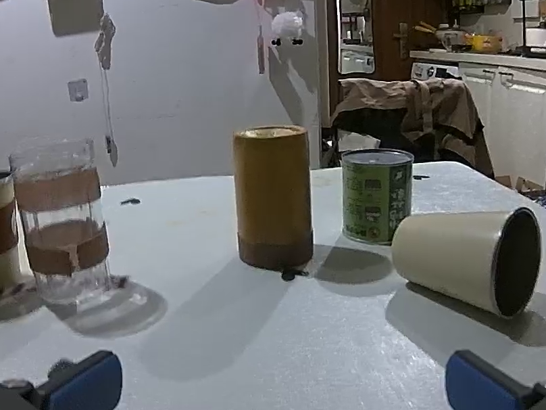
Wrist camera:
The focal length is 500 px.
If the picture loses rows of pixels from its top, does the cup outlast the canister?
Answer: yes
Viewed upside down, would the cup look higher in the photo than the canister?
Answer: yes
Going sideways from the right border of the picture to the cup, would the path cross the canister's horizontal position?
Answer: no
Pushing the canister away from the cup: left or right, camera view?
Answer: left
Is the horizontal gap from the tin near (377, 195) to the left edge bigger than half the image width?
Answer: yes
